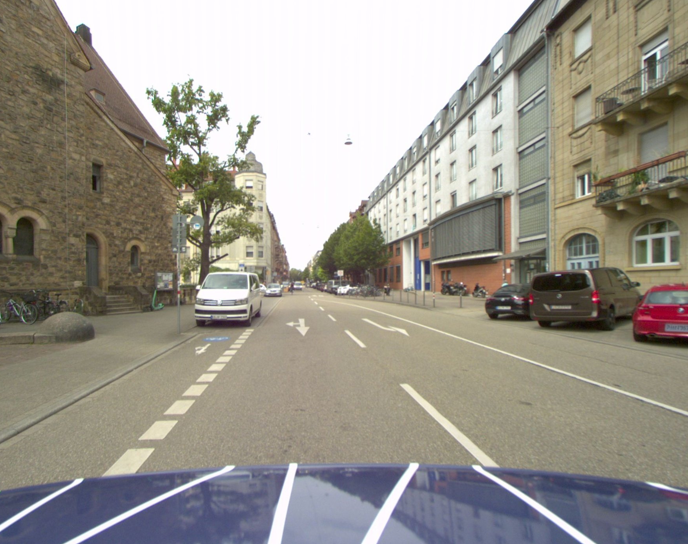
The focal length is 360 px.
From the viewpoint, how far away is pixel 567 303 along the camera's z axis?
38.6ft

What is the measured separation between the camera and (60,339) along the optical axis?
7735 millimetres

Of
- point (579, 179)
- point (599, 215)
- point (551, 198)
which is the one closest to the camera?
point (599, 215)

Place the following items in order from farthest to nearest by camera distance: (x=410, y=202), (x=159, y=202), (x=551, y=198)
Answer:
(x=410, y=202) > (x=551, y=198) > (x=159, y=202)

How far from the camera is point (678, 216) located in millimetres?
15269

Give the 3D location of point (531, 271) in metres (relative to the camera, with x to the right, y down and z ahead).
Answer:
(11.42, 0.03, 24.38)

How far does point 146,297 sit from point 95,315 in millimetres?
2471

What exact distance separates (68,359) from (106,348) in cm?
122

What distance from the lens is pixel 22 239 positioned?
38.5ft

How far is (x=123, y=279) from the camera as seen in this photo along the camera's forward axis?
16.5 m

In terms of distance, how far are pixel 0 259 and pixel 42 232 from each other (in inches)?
66.0

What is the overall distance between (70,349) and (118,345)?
1086mm

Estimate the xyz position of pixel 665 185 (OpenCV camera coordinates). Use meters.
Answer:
(11.44, -3.09, 14.99)

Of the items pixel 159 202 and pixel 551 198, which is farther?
pixel 551 198

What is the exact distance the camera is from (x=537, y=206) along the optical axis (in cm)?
2445

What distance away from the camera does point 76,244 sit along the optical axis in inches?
525

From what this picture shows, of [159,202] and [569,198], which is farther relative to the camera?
[569,198]

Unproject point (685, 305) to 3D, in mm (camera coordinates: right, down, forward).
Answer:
(7745, 806, 9495)

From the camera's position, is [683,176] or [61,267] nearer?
[61,267]

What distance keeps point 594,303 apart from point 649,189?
8.36m

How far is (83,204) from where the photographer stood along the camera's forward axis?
13.7 meters

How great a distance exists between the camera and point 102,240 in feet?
51.1

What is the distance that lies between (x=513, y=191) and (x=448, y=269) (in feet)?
37.3
